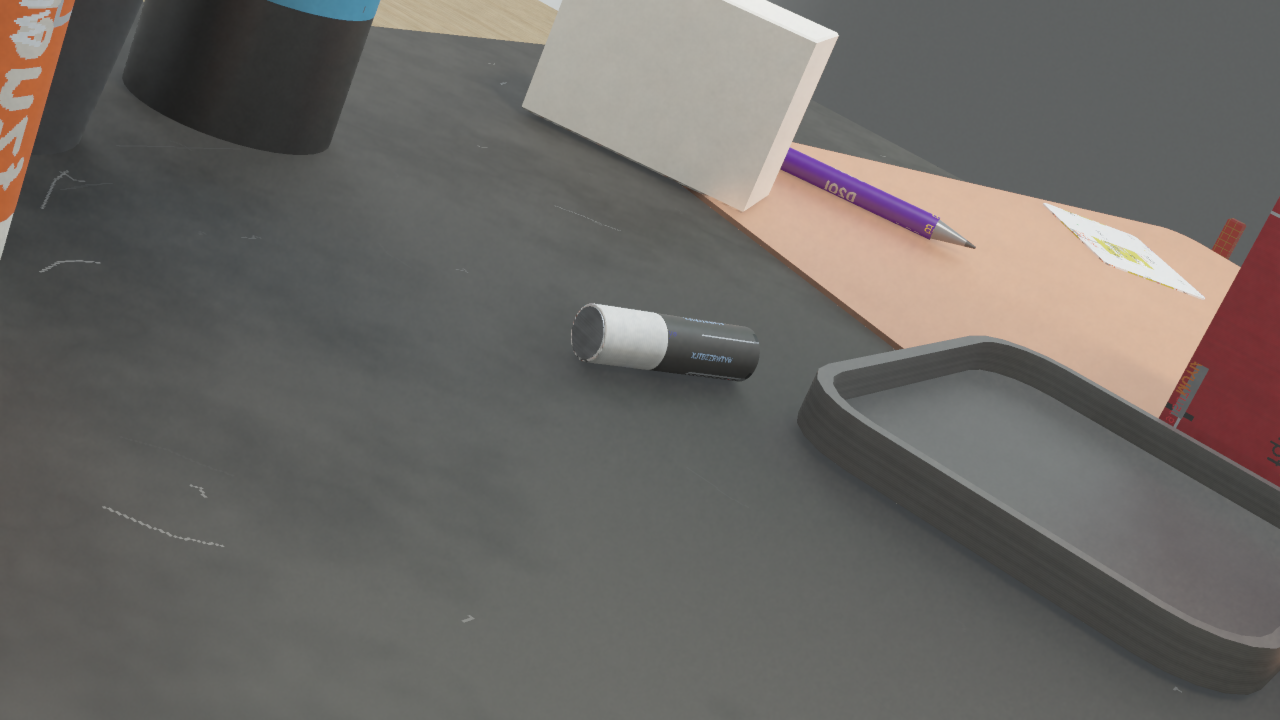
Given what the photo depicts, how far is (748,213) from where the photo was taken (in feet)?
2.025

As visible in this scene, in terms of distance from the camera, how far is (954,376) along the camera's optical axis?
52.2cm

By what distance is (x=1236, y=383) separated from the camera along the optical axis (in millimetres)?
519

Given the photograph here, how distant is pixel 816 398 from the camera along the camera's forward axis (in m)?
0.435

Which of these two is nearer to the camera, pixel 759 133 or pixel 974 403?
pixel 974 403

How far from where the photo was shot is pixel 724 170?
611 mm

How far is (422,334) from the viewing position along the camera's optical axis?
404 mm

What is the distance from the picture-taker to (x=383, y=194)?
19.11 inches

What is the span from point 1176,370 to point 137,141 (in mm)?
390

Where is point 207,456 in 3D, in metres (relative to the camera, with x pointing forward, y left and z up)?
(0.313, 0.077, -0.017)

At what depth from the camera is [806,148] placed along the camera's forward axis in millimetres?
761

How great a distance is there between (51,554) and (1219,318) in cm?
36.4

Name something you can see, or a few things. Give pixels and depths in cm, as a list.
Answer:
- card (1122, 251): 82.6 cm
- box (684, 86): 60.8 cm

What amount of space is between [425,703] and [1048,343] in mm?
392

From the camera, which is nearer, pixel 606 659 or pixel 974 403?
pixel 606 659

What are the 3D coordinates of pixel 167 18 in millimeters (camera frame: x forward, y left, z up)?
(469, 125, 91)

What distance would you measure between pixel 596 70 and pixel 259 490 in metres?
0.335
